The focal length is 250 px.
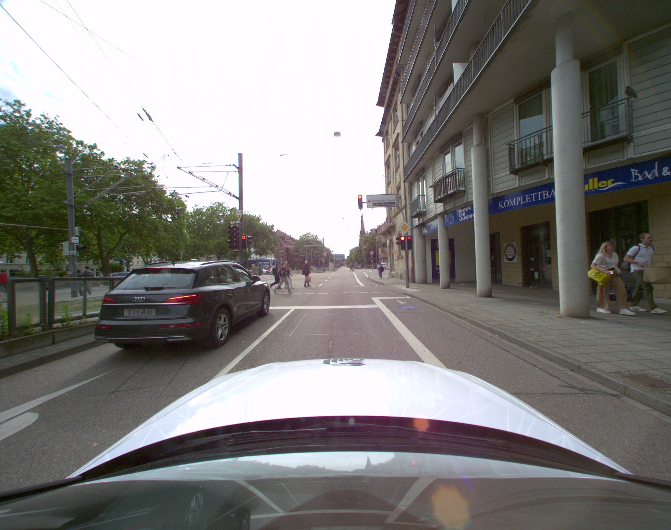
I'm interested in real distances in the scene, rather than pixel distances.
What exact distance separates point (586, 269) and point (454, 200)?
256 inches

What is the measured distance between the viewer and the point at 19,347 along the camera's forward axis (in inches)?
159

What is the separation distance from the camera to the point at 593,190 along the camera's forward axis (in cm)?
731

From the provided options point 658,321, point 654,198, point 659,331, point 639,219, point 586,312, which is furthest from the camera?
point 639,219

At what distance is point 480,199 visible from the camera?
9.51 metres

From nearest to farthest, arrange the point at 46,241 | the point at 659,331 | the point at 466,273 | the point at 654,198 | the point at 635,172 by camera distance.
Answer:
the point at 659,331 < the point at 635,172 < the point at 654,198 < the point at 466,273 < the point at 46,241

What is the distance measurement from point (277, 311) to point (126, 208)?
3690 cm

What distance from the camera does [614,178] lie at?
6.99m

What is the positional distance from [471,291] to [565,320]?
5960 millimetres

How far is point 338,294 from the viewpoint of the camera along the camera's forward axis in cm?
1257

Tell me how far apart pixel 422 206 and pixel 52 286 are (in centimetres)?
1553

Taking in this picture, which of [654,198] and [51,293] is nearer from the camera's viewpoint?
[51,293]

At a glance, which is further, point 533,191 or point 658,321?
point 533,191

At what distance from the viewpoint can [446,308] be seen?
761cm

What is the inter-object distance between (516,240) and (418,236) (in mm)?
5611

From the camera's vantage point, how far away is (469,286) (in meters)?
13.7

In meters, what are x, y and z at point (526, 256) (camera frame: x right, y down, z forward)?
(9.40, -0.37, 12.63)

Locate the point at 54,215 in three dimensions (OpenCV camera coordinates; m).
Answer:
(-30.20, -5.02, 26.50)

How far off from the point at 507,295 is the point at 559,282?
375cm

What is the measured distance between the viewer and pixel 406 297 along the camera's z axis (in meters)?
10.8

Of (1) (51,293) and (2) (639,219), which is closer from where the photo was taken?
(1) (51,293)

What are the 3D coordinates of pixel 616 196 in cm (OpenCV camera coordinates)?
(899, -215, 817)

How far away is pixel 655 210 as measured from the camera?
23.4ft
